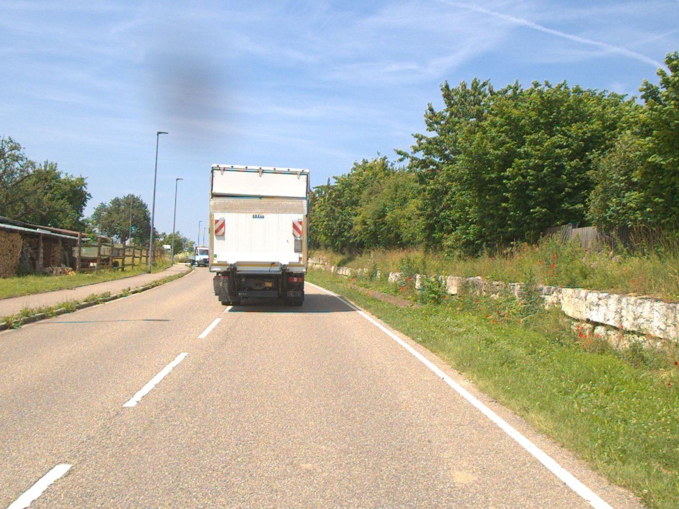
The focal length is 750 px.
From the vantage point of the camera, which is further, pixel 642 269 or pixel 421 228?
pixel 421 228

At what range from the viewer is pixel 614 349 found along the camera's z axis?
11626 mm

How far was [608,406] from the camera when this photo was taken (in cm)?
737

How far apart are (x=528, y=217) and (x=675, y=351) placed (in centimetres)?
1278

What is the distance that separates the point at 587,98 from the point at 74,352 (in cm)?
1942

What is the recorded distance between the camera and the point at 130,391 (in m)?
8.12

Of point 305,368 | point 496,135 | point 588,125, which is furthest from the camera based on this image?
point 496,135

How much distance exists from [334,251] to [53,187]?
2546cm

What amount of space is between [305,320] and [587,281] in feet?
20.4

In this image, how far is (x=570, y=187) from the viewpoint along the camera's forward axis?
827 inches

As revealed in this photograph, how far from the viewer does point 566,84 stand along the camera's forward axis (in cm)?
2169

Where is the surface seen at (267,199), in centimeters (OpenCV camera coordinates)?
(-181, -131, 1883)

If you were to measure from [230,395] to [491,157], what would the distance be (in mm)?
16479

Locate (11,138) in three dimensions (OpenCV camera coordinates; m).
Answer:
(-25.33, -8.52, 57.23)

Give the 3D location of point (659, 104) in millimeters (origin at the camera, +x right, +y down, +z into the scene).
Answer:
(5398, -2419, 12681)

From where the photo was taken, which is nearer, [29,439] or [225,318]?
[29,439]

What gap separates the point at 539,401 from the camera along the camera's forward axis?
24.7 feet

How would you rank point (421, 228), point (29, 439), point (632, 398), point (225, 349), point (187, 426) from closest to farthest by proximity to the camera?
point (29, 439) → point (187, 426) → point (632, 398) → point (225, 349) → point (421, 228)

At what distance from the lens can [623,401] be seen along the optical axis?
316 inches

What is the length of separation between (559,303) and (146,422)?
392 inches

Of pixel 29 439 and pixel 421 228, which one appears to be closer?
pixel 29 439

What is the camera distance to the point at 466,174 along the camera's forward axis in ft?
80.2

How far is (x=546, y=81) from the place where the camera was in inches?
944
